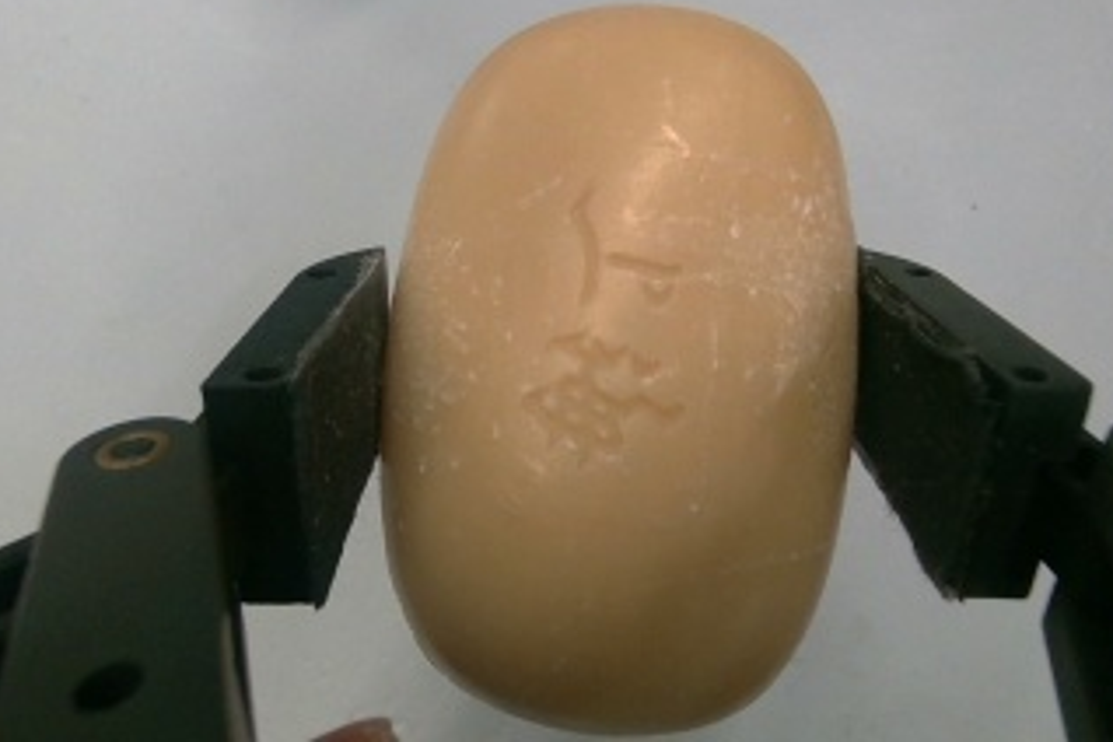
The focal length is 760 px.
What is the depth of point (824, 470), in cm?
8.6
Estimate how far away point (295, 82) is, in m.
0.22
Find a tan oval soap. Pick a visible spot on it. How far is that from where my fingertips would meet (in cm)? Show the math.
Where the fingertips would meet: at (597, 289), depth: about 10.8 cm
Tan oval soap: at (621, 341), depth: about 7.8 cm
Forward = object depth - fingertip depth = 7.8 - 10.8 = -3.0 cm
Right of the fingertips: about 0.1 cm
Down from the fingertips: about 0.7 cm
Total distance = sqrt(forward^2 + right^2 + down^2) = sqrt((-3.0)^2 + 0.1^2 + 0.7^2) = 3.1 cm
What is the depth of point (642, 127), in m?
0.08
